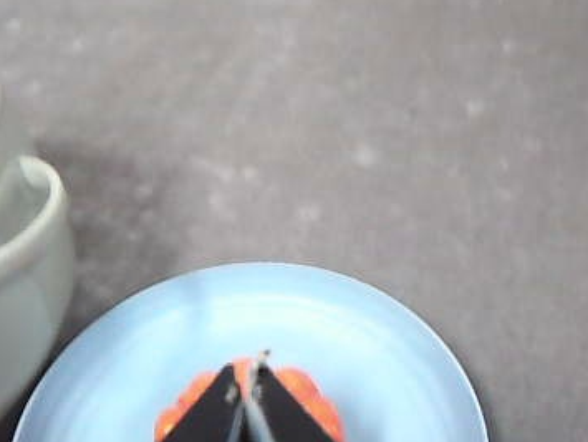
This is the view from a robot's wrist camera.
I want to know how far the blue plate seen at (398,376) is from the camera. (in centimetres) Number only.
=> 35.1
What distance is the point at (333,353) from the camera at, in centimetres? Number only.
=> 36.7
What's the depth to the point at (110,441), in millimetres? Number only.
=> 339
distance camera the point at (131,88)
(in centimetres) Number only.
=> 56.7
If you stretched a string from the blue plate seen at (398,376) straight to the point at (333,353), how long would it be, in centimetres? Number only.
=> 3.4
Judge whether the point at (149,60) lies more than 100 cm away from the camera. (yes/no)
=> no
